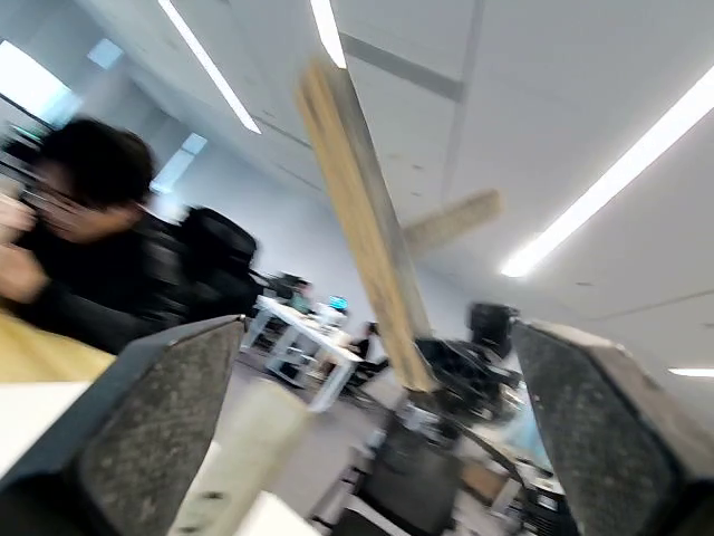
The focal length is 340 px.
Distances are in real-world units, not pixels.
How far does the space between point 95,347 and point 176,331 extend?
72.2cm

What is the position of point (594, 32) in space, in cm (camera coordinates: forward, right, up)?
(137.2, 93.3, 106.8)

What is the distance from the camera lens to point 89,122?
68.5 centimetres

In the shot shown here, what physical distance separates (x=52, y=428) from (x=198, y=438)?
0.083 feet

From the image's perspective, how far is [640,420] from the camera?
50mm

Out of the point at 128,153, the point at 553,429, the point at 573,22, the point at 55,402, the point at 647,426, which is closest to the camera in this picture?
the point at 647,426

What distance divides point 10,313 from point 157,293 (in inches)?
9.57

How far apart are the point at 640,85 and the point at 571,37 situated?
362mm

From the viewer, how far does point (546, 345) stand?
0.076m

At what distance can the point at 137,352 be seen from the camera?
0.211ft

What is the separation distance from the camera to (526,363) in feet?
0.276

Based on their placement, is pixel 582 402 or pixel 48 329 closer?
pixel 582 402

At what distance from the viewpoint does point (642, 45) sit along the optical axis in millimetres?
1313

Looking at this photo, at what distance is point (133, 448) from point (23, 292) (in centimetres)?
74.3

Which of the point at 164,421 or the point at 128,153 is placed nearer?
the point at 164,421

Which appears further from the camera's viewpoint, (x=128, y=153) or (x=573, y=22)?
(x=573, y=22)

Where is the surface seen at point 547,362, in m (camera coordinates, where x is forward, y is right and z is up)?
(0.075, 0.040, -0.015)

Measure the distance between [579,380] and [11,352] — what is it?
2.222ft

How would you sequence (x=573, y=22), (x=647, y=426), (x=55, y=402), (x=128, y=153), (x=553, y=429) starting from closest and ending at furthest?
(x=647, y=426) < (x=553, y=429) < (x=55, y=402) < (x=128, y=153) < (x=573, y=22)

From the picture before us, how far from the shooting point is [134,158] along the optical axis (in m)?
0.723

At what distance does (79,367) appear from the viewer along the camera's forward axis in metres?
0.542

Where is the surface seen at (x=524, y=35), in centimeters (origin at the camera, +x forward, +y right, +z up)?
(153.5, 72.0, 117.4)

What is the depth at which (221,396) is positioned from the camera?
0.267 ft
